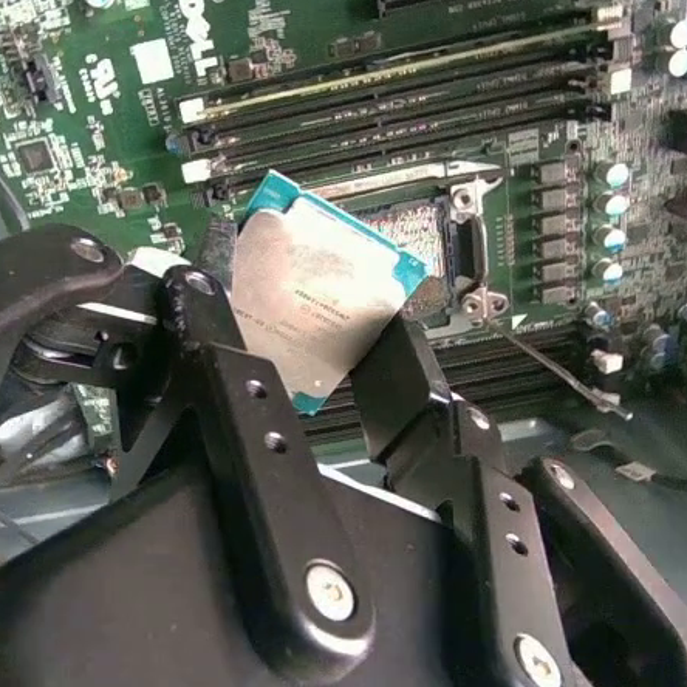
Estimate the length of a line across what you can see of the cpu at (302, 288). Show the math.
Actual size ≈ 4.1 cm
Opposite edges: (237, 235), (371, 344)
Size in pixels = √((371 − 237)² + (344 − 235)²) = 173 px
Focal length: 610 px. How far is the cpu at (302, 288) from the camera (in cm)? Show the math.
Depth = focal length × actual size / size in pixels = 610 × 4.1 / 173 = 14.5 cm
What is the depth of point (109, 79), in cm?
22.2
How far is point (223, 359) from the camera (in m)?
0.089
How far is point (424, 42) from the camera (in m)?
0.217
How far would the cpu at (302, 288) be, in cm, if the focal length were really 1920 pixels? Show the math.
Depth = focal length × actual size / size in pixels = 1920 × 4.1 / 173 = 45.5 cm
